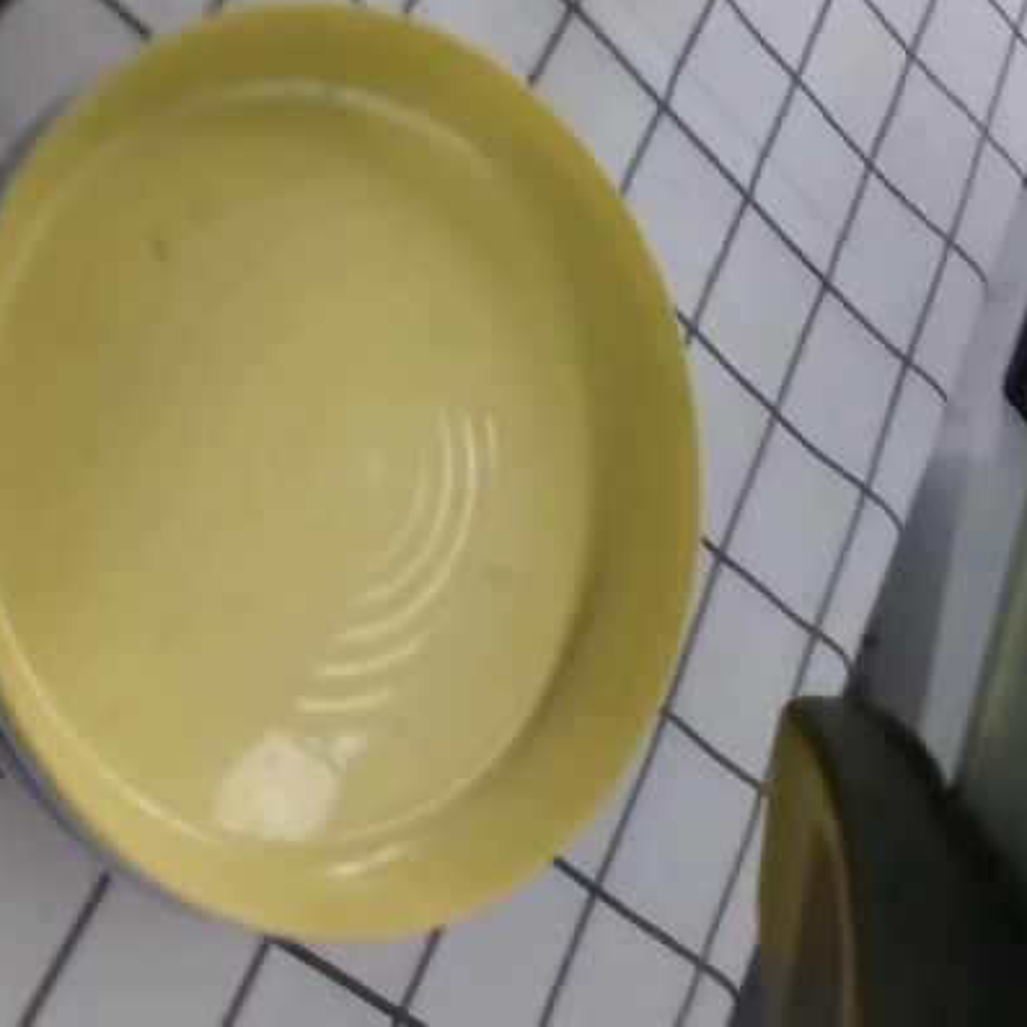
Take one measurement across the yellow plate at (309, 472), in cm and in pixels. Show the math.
Real span ~ 18.9 cm
Edges: (306, 3), (306, 937)
Span in pixels = 937 - 3 = 934 px
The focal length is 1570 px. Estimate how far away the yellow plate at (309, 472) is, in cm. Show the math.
Distance from the camera = focal length * real span / span in pixels = 1570 * 18.9 / 934 = 31.8 cm
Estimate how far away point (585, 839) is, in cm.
40.9
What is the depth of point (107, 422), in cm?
31.6
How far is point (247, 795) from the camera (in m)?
0.320
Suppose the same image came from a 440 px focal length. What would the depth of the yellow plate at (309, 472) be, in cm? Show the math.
Distance from the camera = focal length * real span / span in pixels = 440 * 18.9 / 934 = 8.9 cm
